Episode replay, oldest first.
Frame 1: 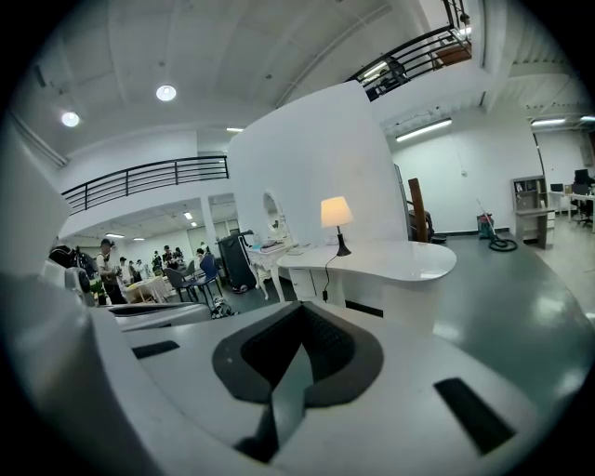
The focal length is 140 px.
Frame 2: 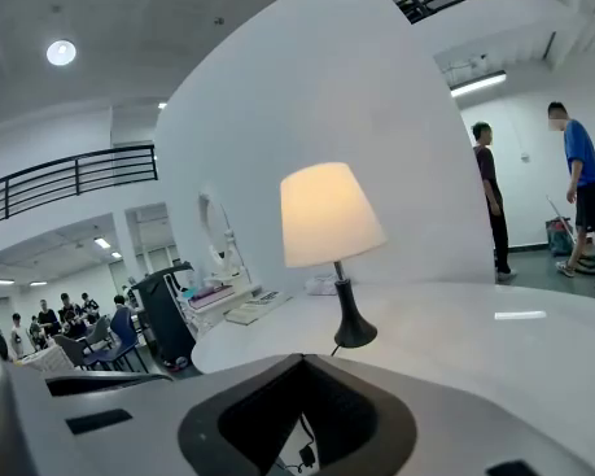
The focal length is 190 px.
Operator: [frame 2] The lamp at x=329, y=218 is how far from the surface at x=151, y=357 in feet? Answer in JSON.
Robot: {"estimate_ft": 10.5}
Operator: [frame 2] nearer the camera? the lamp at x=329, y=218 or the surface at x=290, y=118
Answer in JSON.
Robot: {"estimate": "lamp at x=329, y=218"}
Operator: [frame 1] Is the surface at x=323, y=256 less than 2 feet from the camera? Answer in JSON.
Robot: {"estimate": false}
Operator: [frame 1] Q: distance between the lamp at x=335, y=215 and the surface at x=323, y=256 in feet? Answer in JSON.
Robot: {"estimate_ft": 1.0}
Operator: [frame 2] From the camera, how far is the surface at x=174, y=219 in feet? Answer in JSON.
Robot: {"estimate_ft": 9.0}
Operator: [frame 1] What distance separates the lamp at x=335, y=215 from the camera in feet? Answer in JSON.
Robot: {"estimate_ft": 2.6}
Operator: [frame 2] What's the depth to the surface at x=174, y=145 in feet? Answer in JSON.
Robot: {"estimate_ft": 6.9}
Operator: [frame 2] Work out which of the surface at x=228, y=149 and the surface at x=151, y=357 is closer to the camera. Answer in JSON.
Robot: {"estimate": "surface at x=228, y=149"}
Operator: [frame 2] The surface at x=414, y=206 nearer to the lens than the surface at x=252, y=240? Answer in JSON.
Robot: {"estimate": true}
